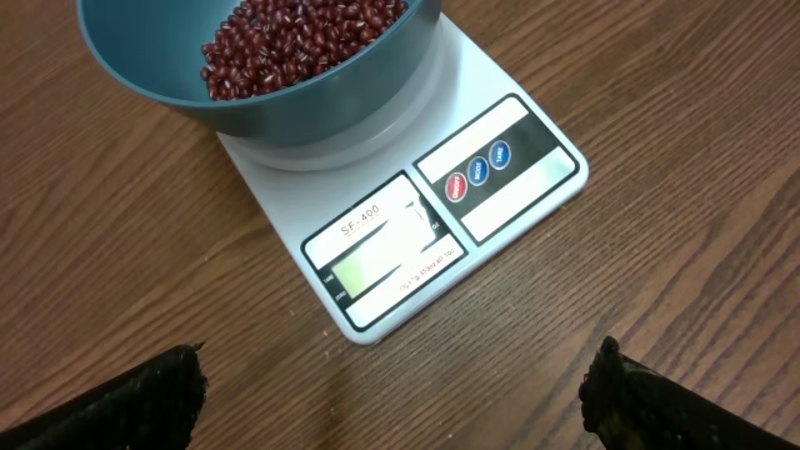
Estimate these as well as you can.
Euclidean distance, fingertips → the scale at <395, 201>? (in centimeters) 12.4 cm
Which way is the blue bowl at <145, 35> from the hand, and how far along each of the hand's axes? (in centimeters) left 12.6 cm, up 6.9 cm, forward 14.8 cm
